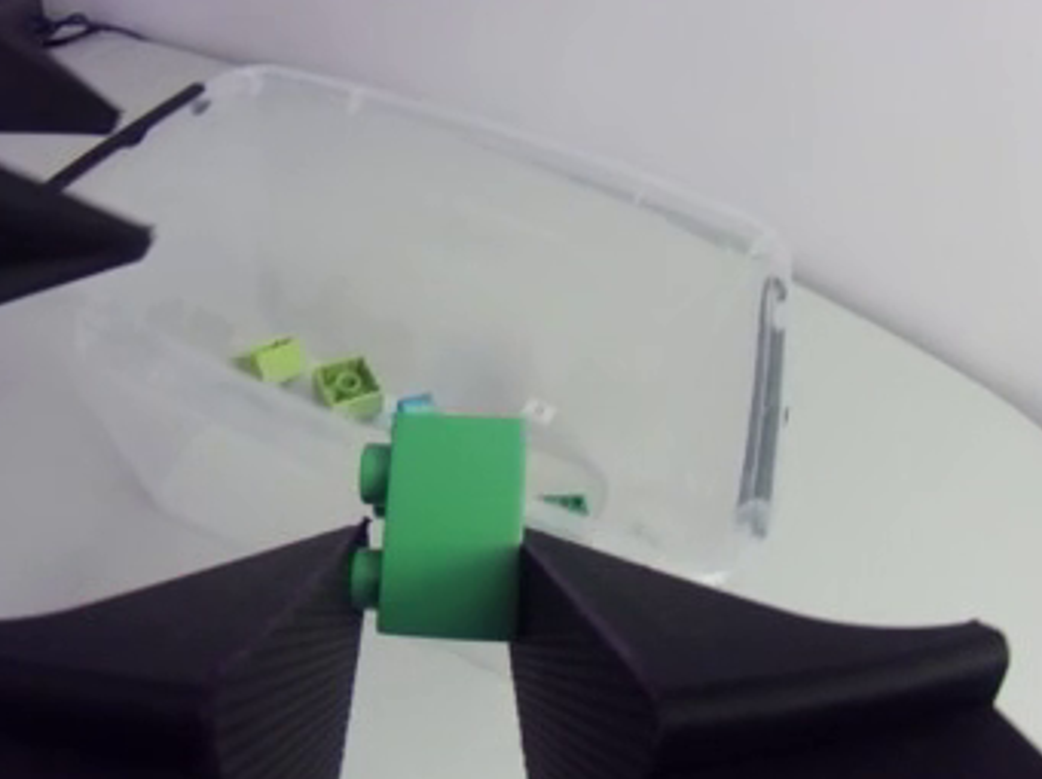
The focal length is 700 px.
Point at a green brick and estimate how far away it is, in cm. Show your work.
Location: (432, 581)
Opposite edges: (430, 637), (447, 417)
Apparent size = sqrt((447 - 430)^2 + (637 - 417)^2) = 221 px
True size: about 3.2 cm
Distance = focal length * true size / apparent size = 700 * 3.2 / 221 = 10.1 cm
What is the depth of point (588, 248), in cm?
31.2
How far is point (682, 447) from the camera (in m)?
0.306
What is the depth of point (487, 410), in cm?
39.9
